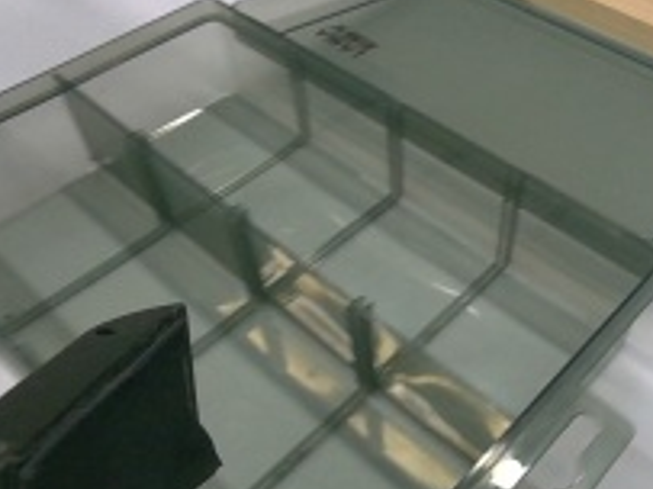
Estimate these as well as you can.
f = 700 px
From the look of it, the surface at (532, 378) is 8 inches from the camera.
Taking depth into account, the surface at (181, 471) and the surface at (532, 378) are 5 inches apart.
Of the surface at (496, 284) and the surface at (165, 461), the more remote from the camera is the surface at (496, 284).
The surface at (638, 394) and the surface at (24, 435) sit about 7 inches from each other.
